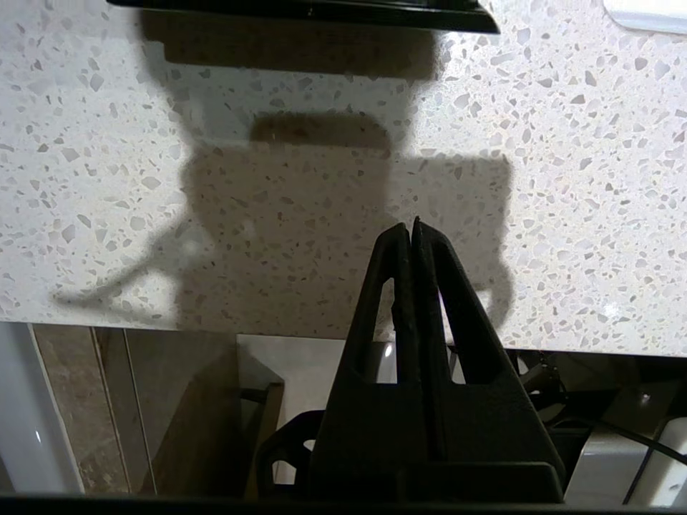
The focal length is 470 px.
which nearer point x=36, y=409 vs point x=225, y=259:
point x=225, y=259
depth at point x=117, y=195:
17.3 centimetres
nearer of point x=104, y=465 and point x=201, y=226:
point x=201, y=226
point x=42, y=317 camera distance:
19.9 centimetres
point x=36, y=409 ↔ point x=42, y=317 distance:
45.0 centimetres
